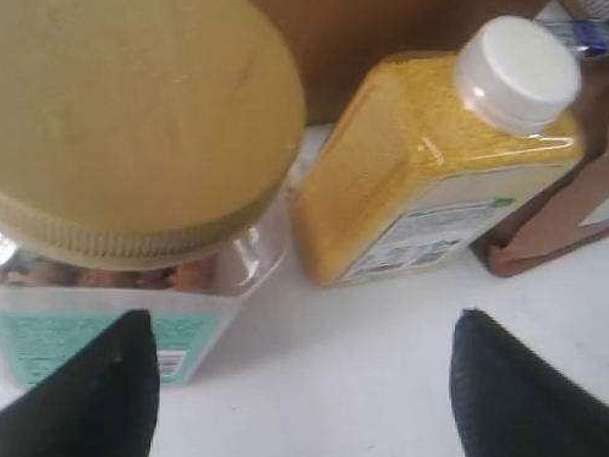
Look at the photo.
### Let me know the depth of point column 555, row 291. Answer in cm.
36.0 cm from the camera.

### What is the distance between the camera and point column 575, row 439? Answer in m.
0.076 m from the camera.

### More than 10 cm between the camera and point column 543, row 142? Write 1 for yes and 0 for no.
1

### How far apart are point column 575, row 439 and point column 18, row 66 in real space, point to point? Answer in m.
Around 0.133 m.

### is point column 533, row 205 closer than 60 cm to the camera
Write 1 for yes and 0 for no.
1

